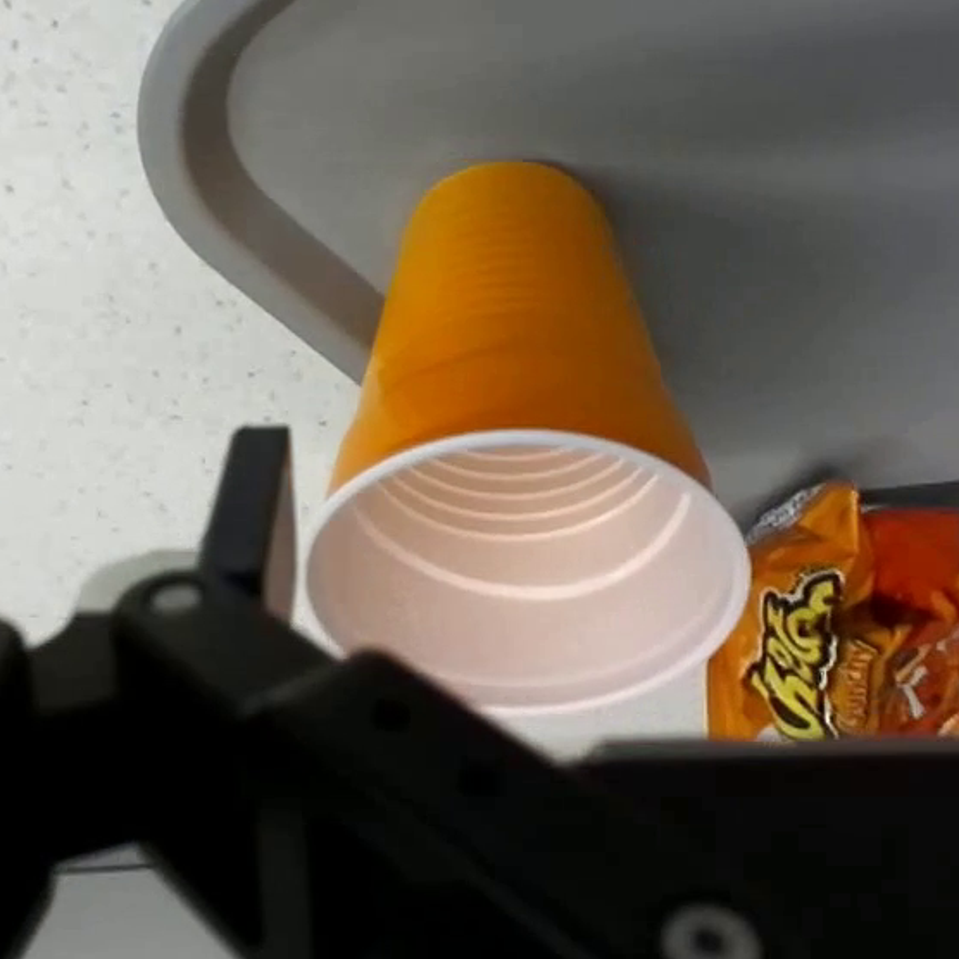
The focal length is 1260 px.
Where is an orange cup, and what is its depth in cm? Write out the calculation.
Position in the image: (526, 559)
Edge pixels: (397, 266), (584, 705)
Size in the image = sqrt((584 - 397)**2 + (705 - 266)**2) = 477 px
Physical size ~ 11.2 cm
Depth = focal length * physical size / size in the image = 1260 * 11.2 / 477 = 29.6 cm
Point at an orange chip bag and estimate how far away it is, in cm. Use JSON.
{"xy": [863, 649], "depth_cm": 36.6}
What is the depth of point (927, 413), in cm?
38.4
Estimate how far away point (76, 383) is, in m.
0.391
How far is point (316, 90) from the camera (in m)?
0.318
